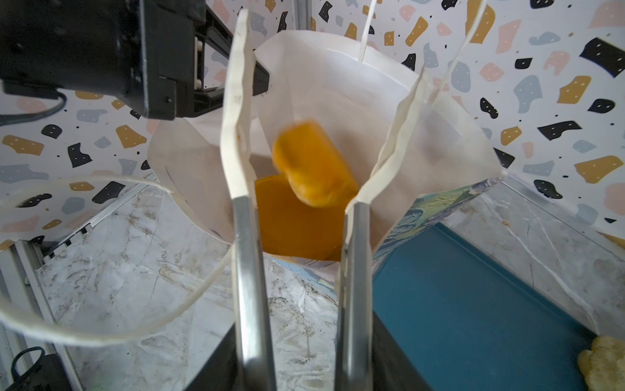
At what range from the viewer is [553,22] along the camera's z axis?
293 mm

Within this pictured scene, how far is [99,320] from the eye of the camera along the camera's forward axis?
1.139 feet

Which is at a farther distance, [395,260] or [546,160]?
[546,160]

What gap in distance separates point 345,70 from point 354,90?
0.061 feet

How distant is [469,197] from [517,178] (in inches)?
17.01

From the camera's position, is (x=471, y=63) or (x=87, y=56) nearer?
(x=87, y=56)

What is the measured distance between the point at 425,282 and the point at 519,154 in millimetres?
305

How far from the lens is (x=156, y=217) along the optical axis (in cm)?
41.7

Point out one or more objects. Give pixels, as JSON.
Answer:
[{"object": "orange fake bread roll", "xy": [312, 165]}, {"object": "white cord handle", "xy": [102, 338]}]

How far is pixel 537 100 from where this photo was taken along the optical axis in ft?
1.157

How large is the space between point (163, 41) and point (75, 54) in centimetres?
3.9

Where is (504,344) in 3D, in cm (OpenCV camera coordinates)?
(28.2, 20.3, 31.4)

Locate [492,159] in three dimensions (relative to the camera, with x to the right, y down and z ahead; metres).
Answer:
(0.116, -0.020, 0.138)

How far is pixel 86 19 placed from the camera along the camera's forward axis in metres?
0.098

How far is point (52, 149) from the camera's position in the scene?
36.6 cm

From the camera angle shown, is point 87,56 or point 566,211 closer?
point 87,56

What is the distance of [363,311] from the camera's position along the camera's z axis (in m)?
0.068

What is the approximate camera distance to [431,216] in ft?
0.569
